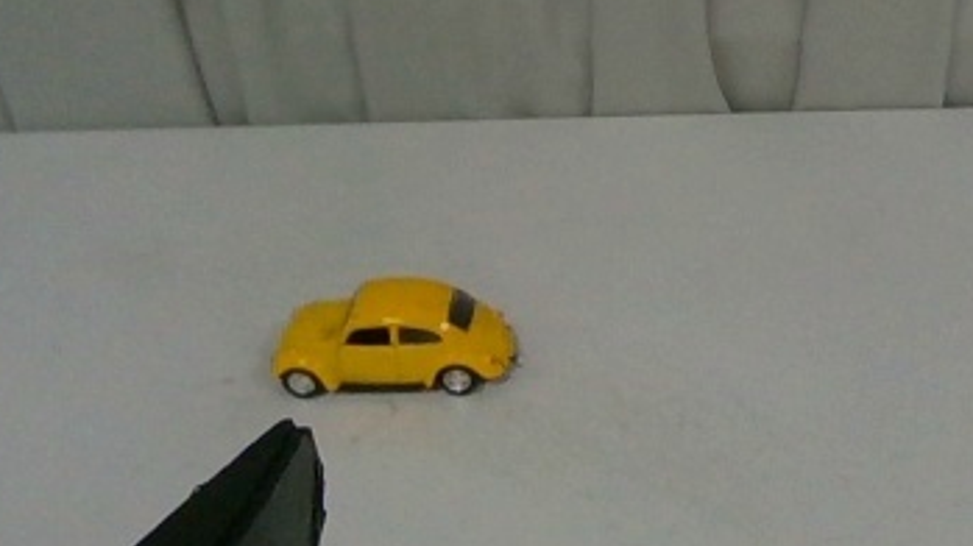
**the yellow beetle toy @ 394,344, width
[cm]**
I'd say 4.7 cm.

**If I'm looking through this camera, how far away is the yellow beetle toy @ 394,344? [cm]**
Somewhere near 46.1 cm.

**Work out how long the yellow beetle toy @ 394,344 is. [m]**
Probably 0.102 m.

